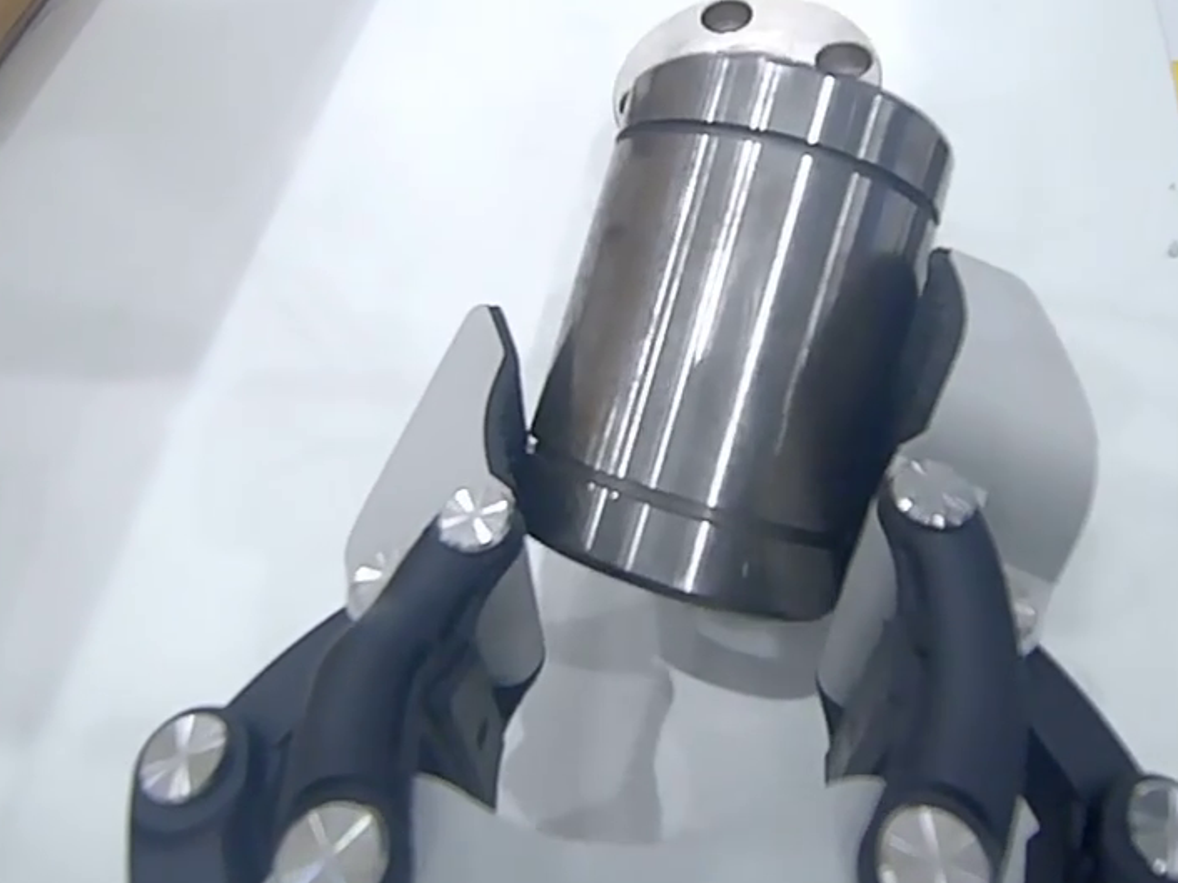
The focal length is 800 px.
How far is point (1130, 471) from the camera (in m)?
0.139
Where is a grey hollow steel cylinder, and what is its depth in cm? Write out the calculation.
Pixel: (714, 418)
Endpoints: (666, 593), (821, 70)
Size in pixels = √((821 − 666)² + (593 − 70)²) = 545 px
Real size ≈ 7.2 cm
Distance = focal length × real size / size in pixels = 800 × 7.2 / 545 = 10.6 cm
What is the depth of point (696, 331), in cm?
10.6
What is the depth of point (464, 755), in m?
0.082
